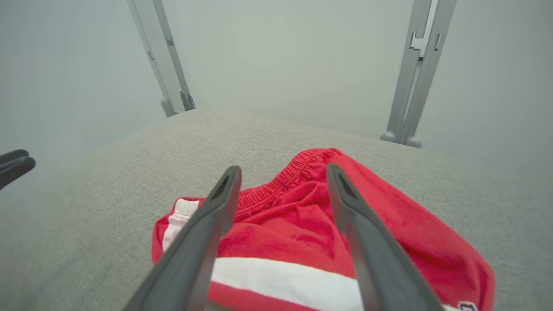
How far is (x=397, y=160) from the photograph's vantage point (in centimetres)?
31.0

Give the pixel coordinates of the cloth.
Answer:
(297, 233)

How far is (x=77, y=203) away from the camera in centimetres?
30.2

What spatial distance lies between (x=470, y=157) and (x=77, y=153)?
131.7 cm

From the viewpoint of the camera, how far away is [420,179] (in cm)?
27.1

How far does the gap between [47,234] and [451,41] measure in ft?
2.614

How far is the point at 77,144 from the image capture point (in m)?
0.810

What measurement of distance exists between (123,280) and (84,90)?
0.905 metres

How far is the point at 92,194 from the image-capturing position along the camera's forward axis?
1.025 feet

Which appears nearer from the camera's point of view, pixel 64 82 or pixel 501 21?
pixel 501 21

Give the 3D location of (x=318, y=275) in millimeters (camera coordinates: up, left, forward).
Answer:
(-71, -25, 124)

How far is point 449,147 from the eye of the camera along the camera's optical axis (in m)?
0.558

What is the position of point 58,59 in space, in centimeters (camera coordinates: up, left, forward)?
(33.3, 76.0, 70.4)

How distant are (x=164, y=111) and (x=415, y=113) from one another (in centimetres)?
107.7

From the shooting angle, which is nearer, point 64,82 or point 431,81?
point 431,81

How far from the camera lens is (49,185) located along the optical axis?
13.98 inches

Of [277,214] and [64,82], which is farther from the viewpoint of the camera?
[64,82]

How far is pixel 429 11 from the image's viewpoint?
44.9cm
